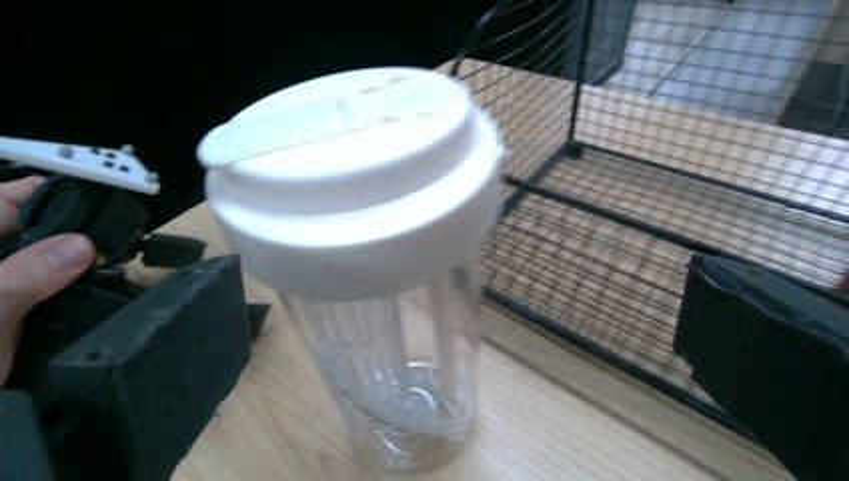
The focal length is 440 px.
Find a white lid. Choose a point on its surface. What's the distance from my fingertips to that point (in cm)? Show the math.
Where the fingertips would meet: pixel (458, 265), depth ~ 11.2 cm
White lid: pixel (351, 165), depth ~ 10.3 cm
Ahead = object depth - fingertip depth = 10.3 - 11.2 = -0.9 cm
Right of the fingertips ~ -2.6 cm
Down from the fingertips ~ -2.4 cm
Straight-line distance = sqrt(ahead**2 + right**2 + down**2) = sqrt((-0.9)**2 + (-2.6)**2 + (-2.4)**2) = 3.7 cm
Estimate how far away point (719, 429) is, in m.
0.217
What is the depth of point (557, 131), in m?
0.443
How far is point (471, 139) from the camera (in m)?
0.118
